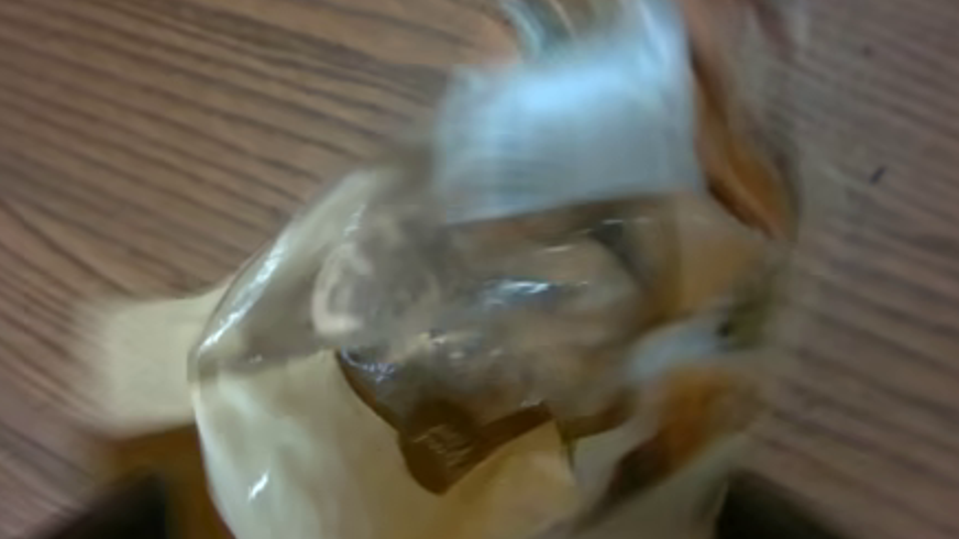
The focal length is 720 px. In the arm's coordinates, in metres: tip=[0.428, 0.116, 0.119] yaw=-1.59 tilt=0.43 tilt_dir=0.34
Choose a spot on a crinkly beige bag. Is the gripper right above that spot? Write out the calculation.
Crinkly beige bag: at (482, 344)
Spot straight below the gripper: (501, 360)
Error right in the picture ≈ -0.005 m
Error up in the picture ≈ 0.004 m
Picture right, in the arm's axes = (cos(yaw), sin(yaw)) = (cos(-1.59), sin(-1.59)) = (-0.019, -1.000)
Picture up, in the arm's axes = (-sin(yaw), cos(yaw)) = (1.000, -0.019)
Move = error right × picture right + error up × picture up = -0.005 × (-0.019, -1.000) + 0.004 × (1.000, -0.019) = (0.004, 0.005) m
New position = tip + move = (0.428, 0.116) + (0.004, 0.005) = (0.432, 0.121) m
Distance to move = √(0.004² + 0.005²) = 0.006 m
Lined up (within 0.02 m)? 0.006 < 0.02, so yes
